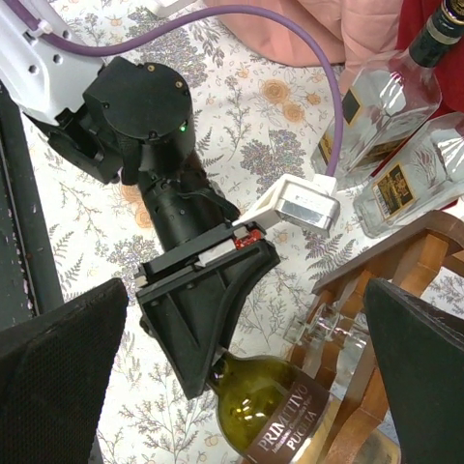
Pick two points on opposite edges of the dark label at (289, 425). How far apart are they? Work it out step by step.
Real size ≈ 2.7 cm
Endpoints: (273, 415), (308, 439)
Size in pixels = √((308 − 273)² + (439 − 415)²) = 42 px
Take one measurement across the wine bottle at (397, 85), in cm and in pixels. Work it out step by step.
Real size ≈ 7.7 cm
Endpoints: (370, 58), (428, 116)
Size in pixels = √((428 − 370)² + (116 − 58)²) = 82 px
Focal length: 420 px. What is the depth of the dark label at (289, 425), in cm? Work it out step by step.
Depth = focal length × real size ÷ size in pixels = 420 × 2.7 ÷ 42 = 27.0 cm
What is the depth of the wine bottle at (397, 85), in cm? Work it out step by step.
Depth = focal length × real size ÷ size in pixels = 420 × 7.7 ÷ 82 = 39.4 cm
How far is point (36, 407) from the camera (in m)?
0.086
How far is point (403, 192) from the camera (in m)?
0.436
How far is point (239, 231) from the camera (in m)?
0.295
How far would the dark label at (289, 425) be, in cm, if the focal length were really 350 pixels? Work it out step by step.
Depth = focal length × real size ÷ size in pixels = 350 × 2.7 ÷ 42 = 22.5 cm
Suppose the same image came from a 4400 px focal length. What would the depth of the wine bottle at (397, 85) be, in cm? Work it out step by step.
Depth = focal length × real size ÷ size in pixels = 4400 × 7.7 ÷ 82 = 413.2 cm
